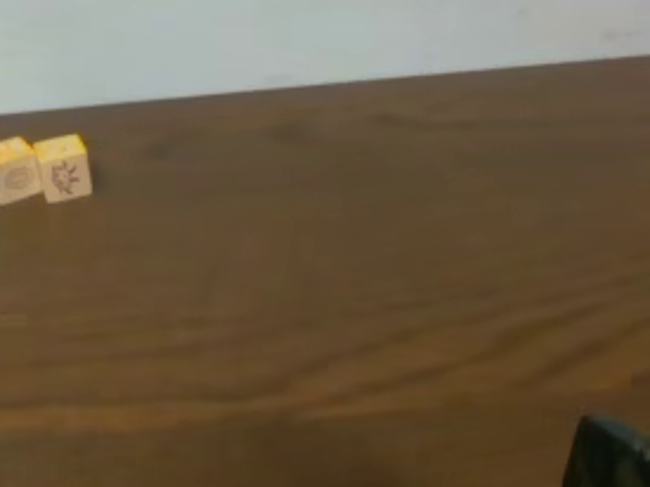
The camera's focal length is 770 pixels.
front-most of the surface at <613, 348>, the surface at <603, 455> - the surface at <603, 455>
distance camera to the surface at <114, 270> - 15.9 inches
depth of the surface at <55, 213> - 17.6 inches
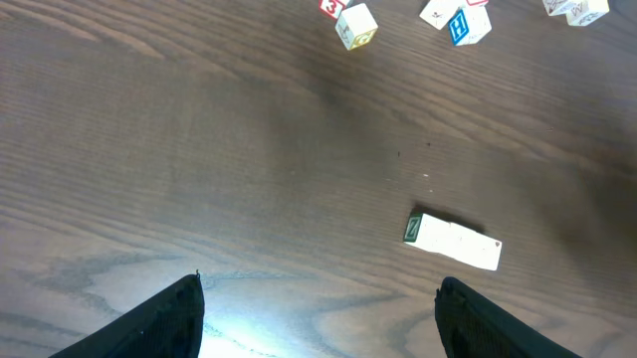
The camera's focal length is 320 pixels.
front-most of the surface at <219, 320>, the surface at <605, 245> - the surface at <219, 320>
distance camera to the surface at <438, 281> - 13.2 inches
depth of the surface at <23, 199> - 10.8 inches
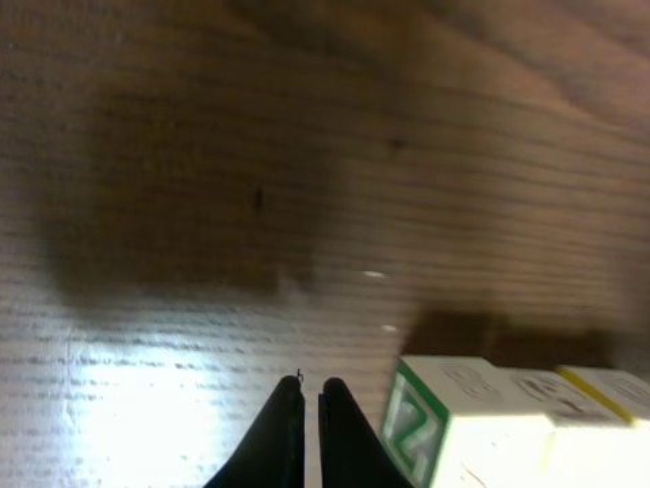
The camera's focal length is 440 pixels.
front-most of the surface at <573, 320>, the surface at <647, 430> - the surface at <647, 430>
distance camera to the surface at <186, 439> - 4.6 inches
depth of the surface at <401, 98> - 4.3 inches
